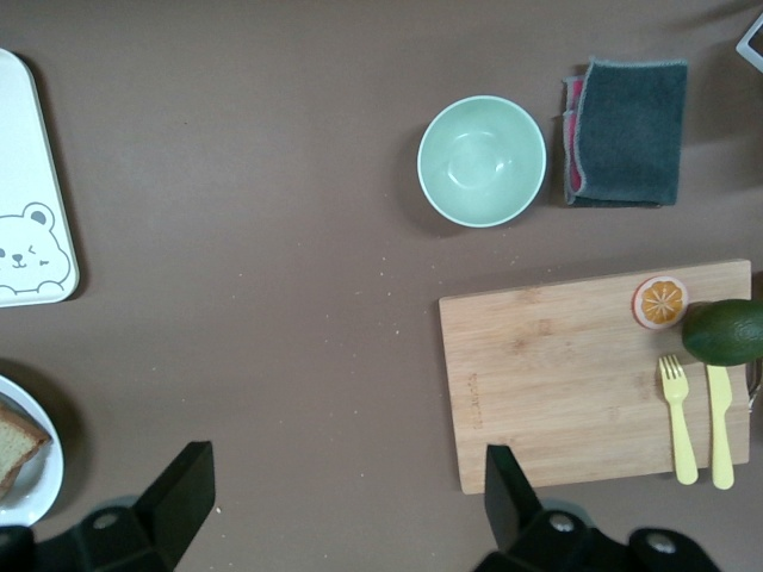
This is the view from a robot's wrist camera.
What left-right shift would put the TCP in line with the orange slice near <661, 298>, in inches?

12.1 in to the right

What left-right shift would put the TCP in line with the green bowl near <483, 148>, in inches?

4.5 in to the right

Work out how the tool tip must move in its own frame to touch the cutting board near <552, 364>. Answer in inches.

7.8 in to the right, 2.5 in down, 13.2 in forward

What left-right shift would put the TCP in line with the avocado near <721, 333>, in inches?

13.3 in to the right

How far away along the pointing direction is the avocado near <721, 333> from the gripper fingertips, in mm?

272 mm

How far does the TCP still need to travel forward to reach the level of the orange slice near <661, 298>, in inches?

12.6 in

